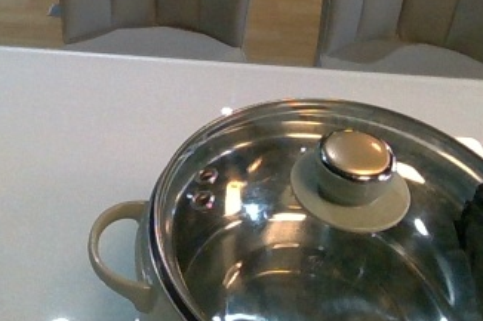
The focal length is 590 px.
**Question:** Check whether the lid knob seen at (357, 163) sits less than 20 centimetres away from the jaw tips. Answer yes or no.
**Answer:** No.

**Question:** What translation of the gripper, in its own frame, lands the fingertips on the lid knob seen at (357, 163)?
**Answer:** Right by 9.8 centimetres, down by 13.5 centimetres and forward by 18.0 centimetres.

